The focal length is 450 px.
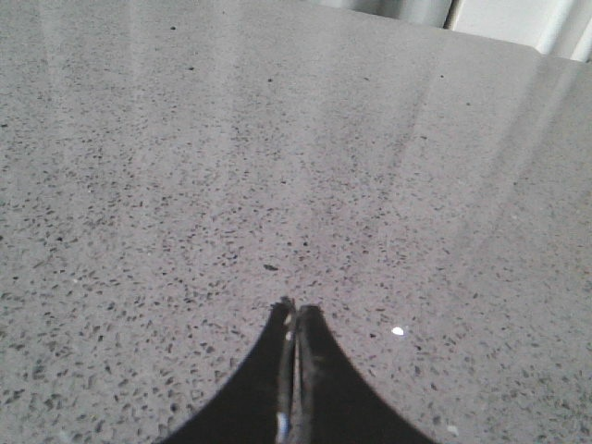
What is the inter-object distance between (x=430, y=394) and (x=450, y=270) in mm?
69

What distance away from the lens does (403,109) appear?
1.152ft

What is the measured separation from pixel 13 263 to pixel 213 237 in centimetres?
7.4

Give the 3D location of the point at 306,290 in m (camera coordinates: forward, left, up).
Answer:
(0.183, -0.003, -0.032)

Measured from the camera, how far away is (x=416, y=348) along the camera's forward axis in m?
0.170

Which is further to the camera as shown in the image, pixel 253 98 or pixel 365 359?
pixel 253 98

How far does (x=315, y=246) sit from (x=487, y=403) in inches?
3.55

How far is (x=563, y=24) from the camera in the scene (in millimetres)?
564

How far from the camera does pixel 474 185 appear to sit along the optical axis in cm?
27.6

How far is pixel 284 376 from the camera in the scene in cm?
9.4

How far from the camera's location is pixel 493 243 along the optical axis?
0.231 m

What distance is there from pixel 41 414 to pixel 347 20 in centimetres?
51.0

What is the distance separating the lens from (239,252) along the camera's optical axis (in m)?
0.194

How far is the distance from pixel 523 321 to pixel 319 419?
144 millimetres

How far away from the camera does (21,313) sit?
15.3cm

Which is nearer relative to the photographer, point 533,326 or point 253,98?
point 533,326

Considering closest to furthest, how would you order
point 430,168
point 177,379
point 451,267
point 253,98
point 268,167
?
point 177,379 → point 451,267 → point 268,167 → point 430,168 → point 253,98

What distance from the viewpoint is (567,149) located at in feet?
1.126

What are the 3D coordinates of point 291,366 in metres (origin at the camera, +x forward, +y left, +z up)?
(0.099, 0.002, -0.034)

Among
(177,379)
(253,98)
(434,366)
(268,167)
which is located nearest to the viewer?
(177,379)

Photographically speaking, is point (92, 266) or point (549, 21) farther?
point (549, 21)

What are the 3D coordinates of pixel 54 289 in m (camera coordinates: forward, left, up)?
(0.163, 0.088, -0.027)
